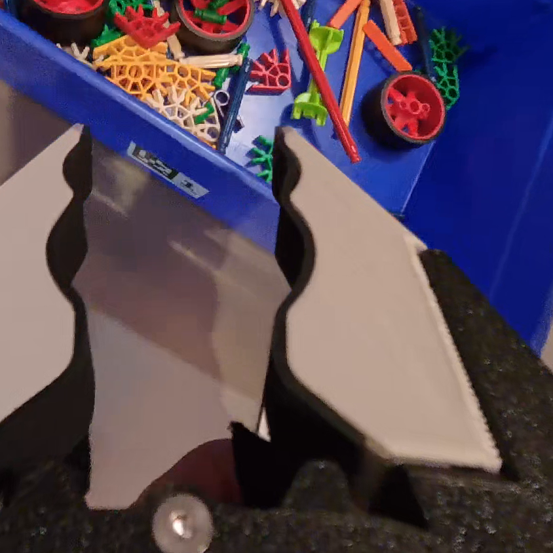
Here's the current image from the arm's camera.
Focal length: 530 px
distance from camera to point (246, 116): 10.9 inches.
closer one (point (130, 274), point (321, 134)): Point (130, 274).
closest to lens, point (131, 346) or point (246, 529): Point (246, 529).
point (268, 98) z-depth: 11.1 inches.
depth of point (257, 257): 11.0 inches.
